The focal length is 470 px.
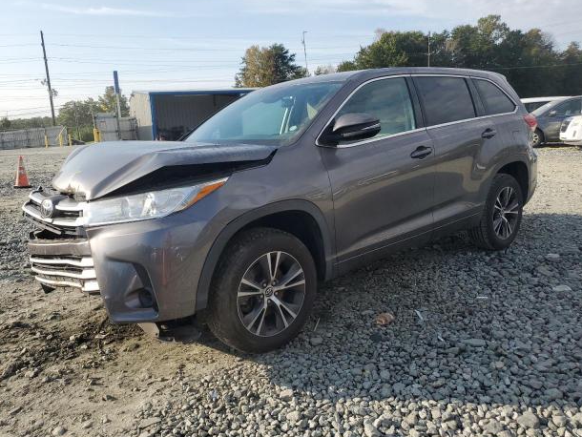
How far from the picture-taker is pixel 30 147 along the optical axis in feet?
162

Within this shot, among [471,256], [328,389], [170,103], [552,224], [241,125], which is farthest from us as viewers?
[170,103]

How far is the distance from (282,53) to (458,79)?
6410cm

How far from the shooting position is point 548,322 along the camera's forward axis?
3.34 meters

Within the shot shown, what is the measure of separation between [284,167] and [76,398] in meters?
1.84

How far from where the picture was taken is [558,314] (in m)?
3.46

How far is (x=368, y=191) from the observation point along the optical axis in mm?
3423

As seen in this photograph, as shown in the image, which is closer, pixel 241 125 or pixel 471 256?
pixel 241 125

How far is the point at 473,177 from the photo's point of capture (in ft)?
14.4

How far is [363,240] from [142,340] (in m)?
1.75

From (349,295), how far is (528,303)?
4.52 ft

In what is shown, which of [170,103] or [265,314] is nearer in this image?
[265,314]

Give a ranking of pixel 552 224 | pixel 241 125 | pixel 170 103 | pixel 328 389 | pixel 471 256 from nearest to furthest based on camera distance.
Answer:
pixel 328 389 → pixel 241 125 → pixel 471 256 → pixel 552 224 → pixel 170 103

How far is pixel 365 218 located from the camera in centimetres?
343

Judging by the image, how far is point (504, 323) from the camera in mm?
3363

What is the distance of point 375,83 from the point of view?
12.4ft

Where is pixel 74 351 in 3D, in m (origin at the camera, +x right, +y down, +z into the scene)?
(-1.49, 0.92, 3.27)

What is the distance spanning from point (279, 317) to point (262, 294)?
0.22m

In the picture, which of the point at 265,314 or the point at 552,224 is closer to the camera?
the point at 265,314

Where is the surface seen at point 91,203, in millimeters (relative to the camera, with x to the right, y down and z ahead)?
(-1134, -84, 2688)

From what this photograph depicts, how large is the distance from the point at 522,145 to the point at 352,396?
11.5 ft

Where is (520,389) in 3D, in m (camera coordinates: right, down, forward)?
(1.25, 0.93, 2.60)

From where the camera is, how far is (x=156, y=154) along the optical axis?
8.92 feet
